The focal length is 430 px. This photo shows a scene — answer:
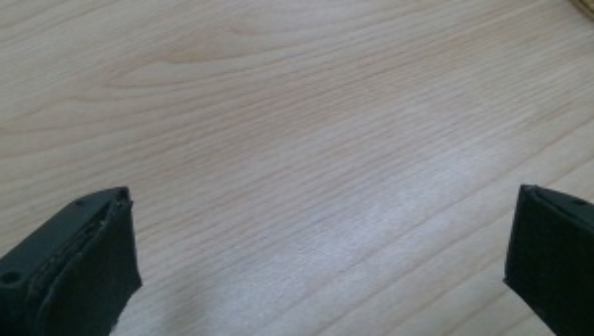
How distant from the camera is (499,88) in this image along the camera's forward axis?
0.166 meters

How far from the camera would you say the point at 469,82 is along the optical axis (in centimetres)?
16.7

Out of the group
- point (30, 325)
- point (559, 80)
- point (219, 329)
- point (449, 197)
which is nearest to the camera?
point (30, 325)

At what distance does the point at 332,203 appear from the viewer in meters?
0.143

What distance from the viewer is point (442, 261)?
0.446 ft

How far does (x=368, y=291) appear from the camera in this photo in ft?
0.430

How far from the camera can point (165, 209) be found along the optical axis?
140mm

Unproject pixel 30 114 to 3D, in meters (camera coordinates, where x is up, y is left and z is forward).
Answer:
(0.020, 0.098, 0.153)

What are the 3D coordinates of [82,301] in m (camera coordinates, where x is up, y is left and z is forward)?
(-0.022, 0.036, 0.069)

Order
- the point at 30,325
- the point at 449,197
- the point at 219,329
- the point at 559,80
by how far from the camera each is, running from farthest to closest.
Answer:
the point at 559,80
the point at 449,197
the point at 219,329
the point at 30,325

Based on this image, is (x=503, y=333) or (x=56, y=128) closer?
(x=503, y=333)

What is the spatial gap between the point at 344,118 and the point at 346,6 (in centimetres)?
5.4

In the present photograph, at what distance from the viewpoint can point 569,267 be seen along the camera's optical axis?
0.259 ft

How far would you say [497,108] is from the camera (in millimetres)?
162

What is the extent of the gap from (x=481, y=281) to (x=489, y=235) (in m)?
0.016

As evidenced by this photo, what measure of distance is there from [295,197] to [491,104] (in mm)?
82

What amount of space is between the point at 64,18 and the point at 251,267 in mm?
130

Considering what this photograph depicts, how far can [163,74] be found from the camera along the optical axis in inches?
6.43

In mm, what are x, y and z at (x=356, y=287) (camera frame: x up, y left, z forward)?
(-36, -18, 131)

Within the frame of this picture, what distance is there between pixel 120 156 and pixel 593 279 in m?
0.135

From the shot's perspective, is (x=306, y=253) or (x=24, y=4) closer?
(x=306, y=253)

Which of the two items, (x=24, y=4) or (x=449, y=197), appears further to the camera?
(x=24, y=4)

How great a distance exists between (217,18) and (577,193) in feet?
0.482
